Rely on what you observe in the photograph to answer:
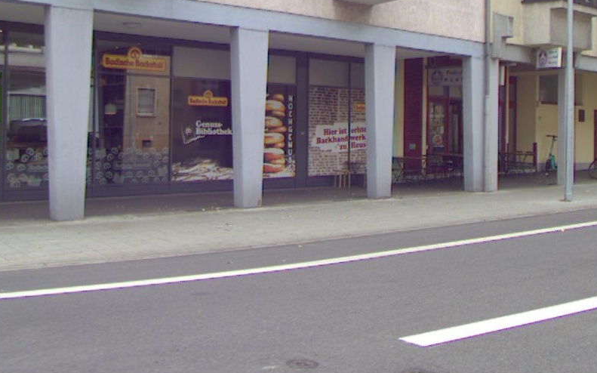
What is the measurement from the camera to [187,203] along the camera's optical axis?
550 inches

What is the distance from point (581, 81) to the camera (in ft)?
92.1

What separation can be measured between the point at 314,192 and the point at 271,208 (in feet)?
9.04

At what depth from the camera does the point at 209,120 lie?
17.4m

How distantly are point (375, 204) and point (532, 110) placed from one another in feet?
45.9

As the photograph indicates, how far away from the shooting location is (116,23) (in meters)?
15.2

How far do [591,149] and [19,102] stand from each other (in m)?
21.1

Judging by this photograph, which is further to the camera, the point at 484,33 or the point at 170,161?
the point at 484,33

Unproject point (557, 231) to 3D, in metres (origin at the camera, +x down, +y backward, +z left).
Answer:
(0.64, -11.60, -3.89)

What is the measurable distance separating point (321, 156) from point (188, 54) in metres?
4.89

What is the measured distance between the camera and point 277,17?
1473 centimetres

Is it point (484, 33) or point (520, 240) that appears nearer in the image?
point (520, 240)

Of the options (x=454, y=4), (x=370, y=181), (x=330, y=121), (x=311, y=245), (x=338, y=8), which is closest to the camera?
(x=311, y=245)

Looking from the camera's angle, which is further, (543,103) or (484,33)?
(543,103)

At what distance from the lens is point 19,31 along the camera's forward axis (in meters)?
15.8

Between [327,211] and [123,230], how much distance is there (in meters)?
4.32

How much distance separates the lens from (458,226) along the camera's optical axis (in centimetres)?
1227

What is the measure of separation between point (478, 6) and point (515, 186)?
4560mm

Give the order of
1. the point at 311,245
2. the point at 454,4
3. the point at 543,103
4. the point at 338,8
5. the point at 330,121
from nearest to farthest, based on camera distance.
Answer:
the point at 311,245, the point at 338,8, the point at 454,4, the point at 330,121, the point at 543,103

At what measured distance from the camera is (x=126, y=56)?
15829 mm

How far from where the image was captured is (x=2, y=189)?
46.6 ft

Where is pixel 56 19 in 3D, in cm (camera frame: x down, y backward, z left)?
(-258, -1160, 392)

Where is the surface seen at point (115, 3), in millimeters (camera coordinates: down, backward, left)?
(-2993, -12328, 3123)
